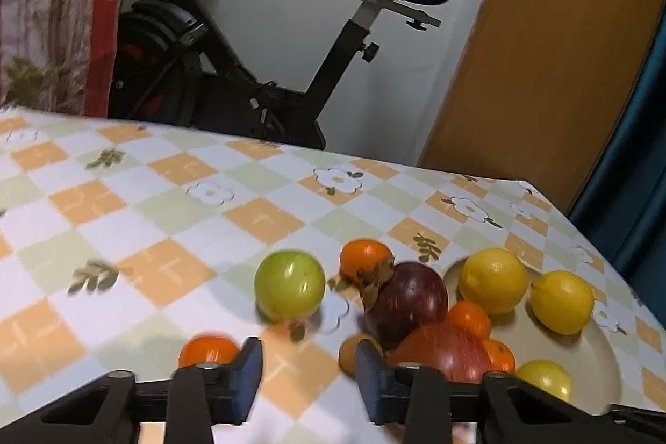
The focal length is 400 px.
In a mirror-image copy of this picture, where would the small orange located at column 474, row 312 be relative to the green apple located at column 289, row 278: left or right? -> left
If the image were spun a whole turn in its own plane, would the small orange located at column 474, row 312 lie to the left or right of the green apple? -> right
